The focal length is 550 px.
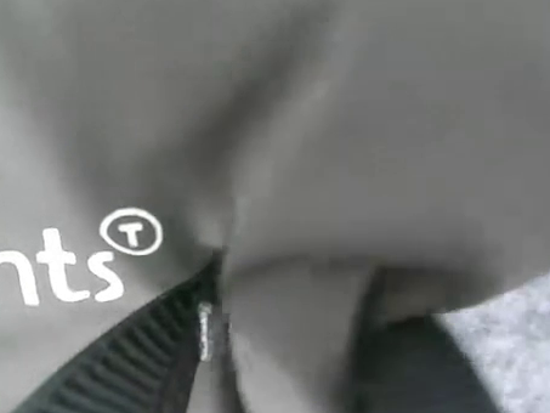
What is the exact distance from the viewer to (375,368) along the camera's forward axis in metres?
0.100

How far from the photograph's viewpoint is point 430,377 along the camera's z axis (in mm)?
96

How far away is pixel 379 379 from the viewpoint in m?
0.098

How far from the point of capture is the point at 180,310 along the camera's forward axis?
0.115 meters

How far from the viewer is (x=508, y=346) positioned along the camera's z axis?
0.409 feet

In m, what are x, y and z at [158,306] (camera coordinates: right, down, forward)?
(-0.024, 0.021, 0.114)

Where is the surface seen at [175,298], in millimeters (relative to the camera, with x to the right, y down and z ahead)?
(-21, 20, 118)

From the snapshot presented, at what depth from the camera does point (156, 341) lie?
0.345ft

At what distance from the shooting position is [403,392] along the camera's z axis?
0.306 feet

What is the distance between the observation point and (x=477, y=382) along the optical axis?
95mm

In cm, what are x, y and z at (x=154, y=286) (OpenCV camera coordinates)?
(-3.0, 2.0, 13.7)

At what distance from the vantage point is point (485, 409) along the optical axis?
8.8 centimetres
